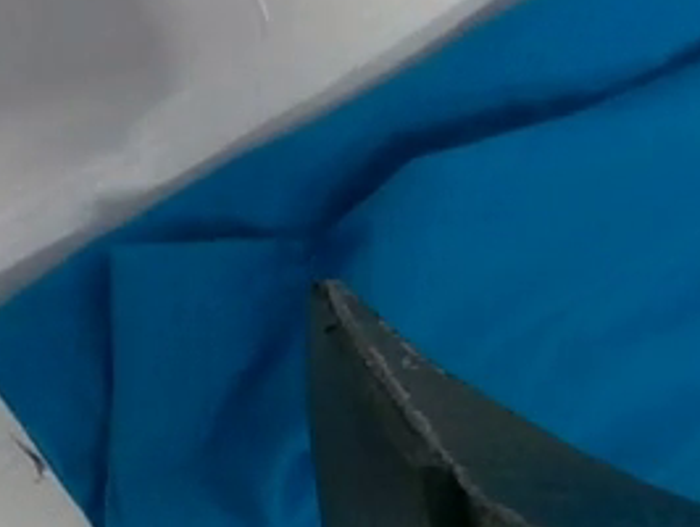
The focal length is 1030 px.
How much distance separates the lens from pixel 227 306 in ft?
0.661

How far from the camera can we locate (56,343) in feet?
0.651

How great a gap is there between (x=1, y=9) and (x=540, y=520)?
0.136 metres

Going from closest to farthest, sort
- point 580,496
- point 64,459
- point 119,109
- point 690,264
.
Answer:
point 580,496 → point 119,109 → point 64,459 → point 690,264

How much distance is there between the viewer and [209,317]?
201 millimetres

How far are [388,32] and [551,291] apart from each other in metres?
0.070

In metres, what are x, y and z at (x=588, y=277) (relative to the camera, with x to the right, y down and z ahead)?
(0.051, 0.003, 0.237)

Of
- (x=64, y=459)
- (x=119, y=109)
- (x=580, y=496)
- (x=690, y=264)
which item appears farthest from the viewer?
(x=690, y=264)

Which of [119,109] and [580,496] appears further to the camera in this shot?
[119,109]

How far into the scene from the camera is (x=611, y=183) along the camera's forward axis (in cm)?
22.3

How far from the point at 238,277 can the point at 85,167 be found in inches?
1.45

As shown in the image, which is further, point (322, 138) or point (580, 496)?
point (322, 138)

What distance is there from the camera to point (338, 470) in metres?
0.121

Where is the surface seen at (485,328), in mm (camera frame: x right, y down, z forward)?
(28, 14, 233)

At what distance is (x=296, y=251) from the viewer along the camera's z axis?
8.10 inches

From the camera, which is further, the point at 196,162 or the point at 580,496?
the point at 196,162

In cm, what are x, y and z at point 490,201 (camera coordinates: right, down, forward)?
(2.7, -1.3, 21.0)

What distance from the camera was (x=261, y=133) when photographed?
201 millimetres

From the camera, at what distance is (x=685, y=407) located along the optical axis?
0.269 meters

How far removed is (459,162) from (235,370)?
5.9 cm

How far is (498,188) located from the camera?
0.208 metres

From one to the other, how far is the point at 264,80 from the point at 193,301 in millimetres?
45
